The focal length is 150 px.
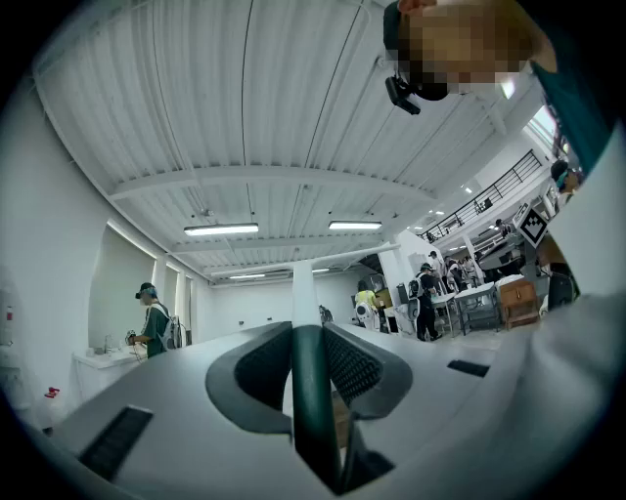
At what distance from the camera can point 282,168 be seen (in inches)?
66.07

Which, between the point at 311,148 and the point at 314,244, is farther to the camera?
the point at 314,244

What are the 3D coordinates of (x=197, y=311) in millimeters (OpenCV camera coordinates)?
(-3618, 1939, 3791)

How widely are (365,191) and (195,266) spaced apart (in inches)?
191.35

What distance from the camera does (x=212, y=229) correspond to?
6.658 ft

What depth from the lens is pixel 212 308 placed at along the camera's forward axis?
4.747 meters

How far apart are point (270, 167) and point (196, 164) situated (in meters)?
0.908

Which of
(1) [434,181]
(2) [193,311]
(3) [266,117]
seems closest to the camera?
(3) [266,117]

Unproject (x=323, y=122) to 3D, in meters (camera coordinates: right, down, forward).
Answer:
(0.122, -1.335, 1.257)

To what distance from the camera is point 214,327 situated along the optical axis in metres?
4.504

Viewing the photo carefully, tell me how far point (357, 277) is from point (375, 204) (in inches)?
189.23

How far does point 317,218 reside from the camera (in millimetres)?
3001

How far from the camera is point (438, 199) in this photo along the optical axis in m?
2.617

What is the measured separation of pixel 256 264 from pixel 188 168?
390.2 cm

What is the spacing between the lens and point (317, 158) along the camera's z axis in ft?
5.546

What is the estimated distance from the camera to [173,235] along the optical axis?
2.423 m

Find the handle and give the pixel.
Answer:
(316,411)

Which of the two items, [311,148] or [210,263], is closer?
[311,148]
